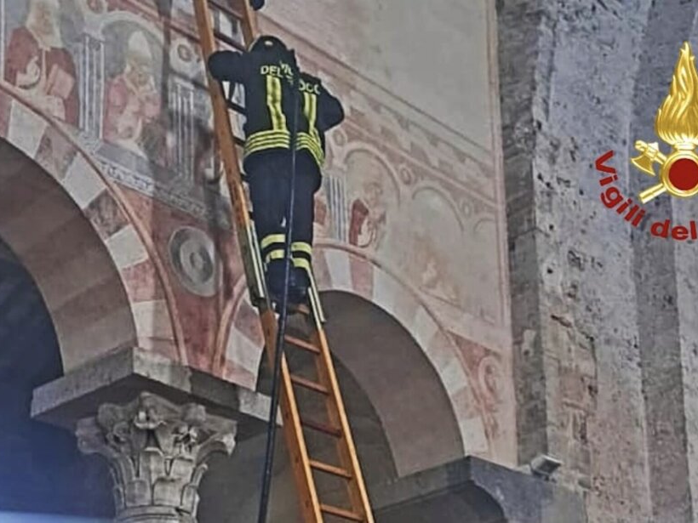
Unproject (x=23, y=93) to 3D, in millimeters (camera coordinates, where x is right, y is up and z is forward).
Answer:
(-1336, 688, 6575)

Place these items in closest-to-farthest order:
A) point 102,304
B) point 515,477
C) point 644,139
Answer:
point 102,304
point 515,477
point 644,139

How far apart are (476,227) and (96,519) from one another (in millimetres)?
3174

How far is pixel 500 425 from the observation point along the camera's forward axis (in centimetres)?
880

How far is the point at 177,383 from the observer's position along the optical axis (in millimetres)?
6573

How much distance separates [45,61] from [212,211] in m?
1.02

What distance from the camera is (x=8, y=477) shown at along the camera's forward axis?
10904mm

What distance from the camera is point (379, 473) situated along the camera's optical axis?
30.4 feet

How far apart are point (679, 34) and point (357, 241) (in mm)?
3880

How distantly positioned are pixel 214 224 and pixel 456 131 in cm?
242

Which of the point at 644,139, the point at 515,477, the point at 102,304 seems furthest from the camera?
the point at 644,139

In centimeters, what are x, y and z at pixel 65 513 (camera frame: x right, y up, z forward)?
(-189, -167, 1064)

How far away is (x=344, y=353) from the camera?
855cm

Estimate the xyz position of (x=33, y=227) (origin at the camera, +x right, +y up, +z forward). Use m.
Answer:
(-1.34, 0.14, 6.80)

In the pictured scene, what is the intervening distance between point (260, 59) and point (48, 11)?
0.93 metres

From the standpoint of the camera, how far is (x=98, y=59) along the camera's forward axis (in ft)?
22.9

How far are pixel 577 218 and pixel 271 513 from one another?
2.58m

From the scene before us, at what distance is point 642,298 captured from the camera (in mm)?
10272

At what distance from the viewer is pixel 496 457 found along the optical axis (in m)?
8.67

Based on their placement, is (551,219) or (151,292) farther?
(551,219)

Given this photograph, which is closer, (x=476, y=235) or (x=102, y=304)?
(x=102, y=304)

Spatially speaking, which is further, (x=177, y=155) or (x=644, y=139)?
(x=644, y=139)

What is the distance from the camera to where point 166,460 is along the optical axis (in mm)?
6515
